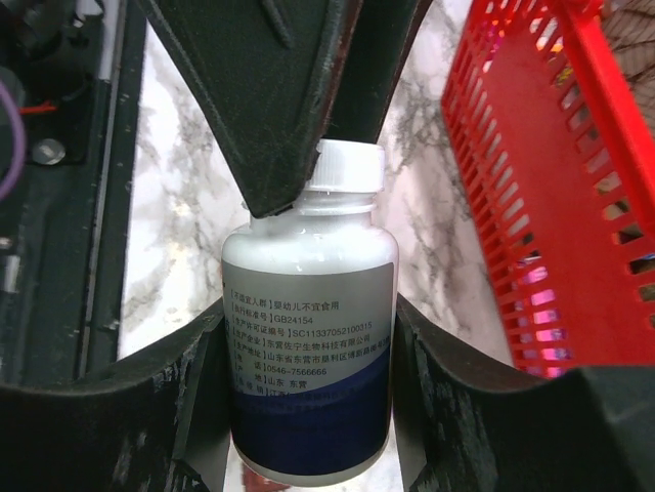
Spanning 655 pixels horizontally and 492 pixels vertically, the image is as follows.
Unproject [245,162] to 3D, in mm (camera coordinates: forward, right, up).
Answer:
(89, -19, 19)

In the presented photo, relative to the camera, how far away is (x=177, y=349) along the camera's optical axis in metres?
0.09

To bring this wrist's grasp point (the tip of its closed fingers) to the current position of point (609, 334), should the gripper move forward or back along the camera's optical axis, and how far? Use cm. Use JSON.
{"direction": "forward", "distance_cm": 9.6}

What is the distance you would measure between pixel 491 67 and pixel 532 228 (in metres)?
0.14

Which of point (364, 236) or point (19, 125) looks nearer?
point (364, 236)

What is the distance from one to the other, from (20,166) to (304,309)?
44.7 cm

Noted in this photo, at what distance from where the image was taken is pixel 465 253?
1.397ft

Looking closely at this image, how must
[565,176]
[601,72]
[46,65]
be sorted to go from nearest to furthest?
[601,72]
[565,176]
[46,65]

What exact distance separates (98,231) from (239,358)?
36.3 cm

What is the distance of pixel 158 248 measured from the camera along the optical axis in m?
0.40

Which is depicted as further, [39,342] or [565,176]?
[39,342]

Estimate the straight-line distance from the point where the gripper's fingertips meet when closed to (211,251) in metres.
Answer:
0.28

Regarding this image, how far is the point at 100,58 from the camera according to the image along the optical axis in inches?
18.03

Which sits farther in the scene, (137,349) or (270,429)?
(137,349)

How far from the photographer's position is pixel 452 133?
1.465 feet

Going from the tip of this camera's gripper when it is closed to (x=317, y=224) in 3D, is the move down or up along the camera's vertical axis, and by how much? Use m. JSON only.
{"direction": "up", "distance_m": 0.025}

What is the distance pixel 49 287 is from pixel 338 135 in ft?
1.22

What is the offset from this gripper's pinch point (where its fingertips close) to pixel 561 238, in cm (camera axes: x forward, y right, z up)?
(13.0, 16.8, 2.7)

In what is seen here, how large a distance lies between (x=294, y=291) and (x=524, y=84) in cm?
28.7

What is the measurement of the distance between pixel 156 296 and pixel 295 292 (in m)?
0.33

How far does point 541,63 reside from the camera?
0.27 meters

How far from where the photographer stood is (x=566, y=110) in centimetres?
25.4

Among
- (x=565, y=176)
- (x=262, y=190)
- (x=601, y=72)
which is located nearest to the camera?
(x=262, y=190)

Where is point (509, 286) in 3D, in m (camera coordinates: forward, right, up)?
(0.375, 0.168, -0.036)

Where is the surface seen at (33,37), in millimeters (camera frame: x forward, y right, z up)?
(343, -256, 182)

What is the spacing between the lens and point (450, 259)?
42.2cm

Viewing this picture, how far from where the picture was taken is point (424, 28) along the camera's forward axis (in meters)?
0.53
